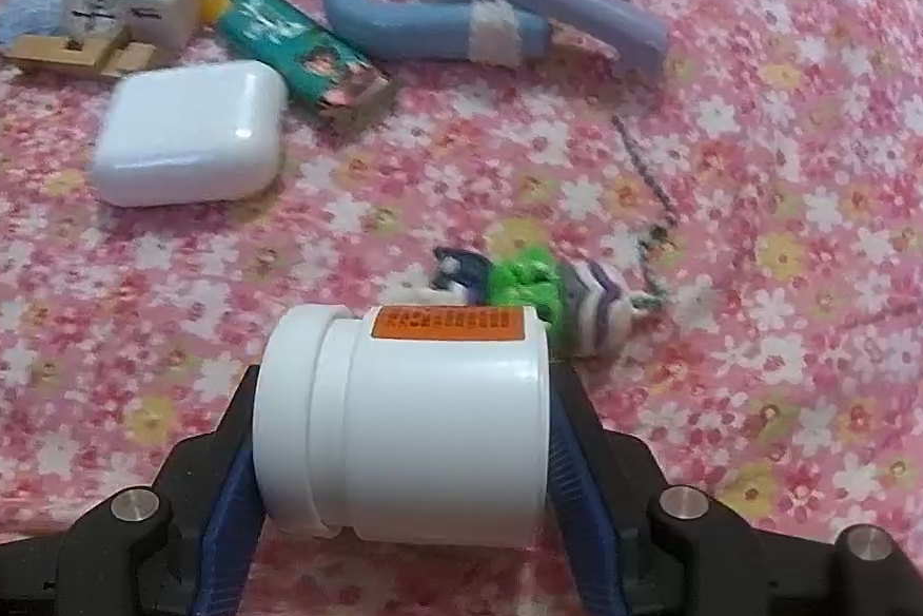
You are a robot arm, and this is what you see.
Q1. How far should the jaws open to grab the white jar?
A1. 4.2 cm

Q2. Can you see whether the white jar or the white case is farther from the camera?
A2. the white case

